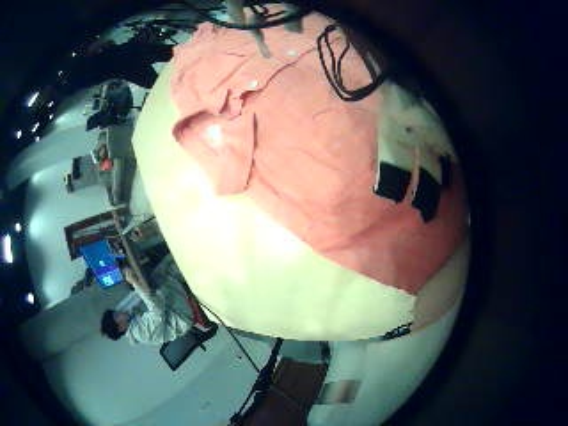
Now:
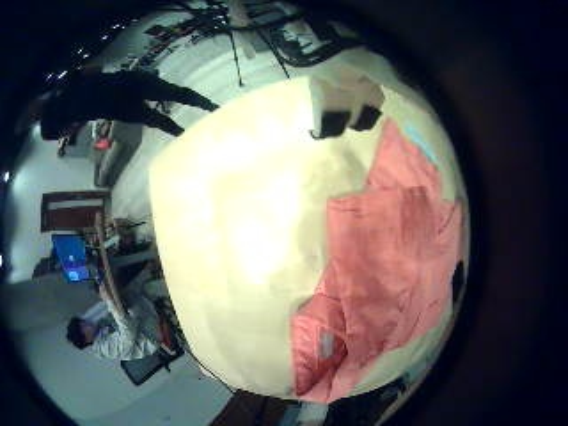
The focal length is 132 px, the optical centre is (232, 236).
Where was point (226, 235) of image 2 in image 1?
[168, 133]
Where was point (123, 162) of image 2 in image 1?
[130, 176]
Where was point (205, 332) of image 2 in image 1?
[184, 244]
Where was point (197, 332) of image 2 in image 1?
[182, 250]
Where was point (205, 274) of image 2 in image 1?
[166, 174]
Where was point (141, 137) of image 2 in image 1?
hidden
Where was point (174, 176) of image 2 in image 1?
[143, 130]
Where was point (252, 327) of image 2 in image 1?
[203, 196]
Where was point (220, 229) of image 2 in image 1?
[165, 133]
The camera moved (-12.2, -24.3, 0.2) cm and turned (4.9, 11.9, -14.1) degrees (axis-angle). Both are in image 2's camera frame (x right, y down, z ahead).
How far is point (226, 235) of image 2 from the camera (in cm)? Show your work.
Same point in image 1: (168, 133)
Lens distortion: too large to triangulate
Estimated depth ≈ 22.2 cm
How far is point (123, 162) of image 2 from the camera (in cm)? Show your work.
Same point in image 1: (130, 176)
Lens distortion: too large to triangulate
Estimated depth ≈ 202.2 cm
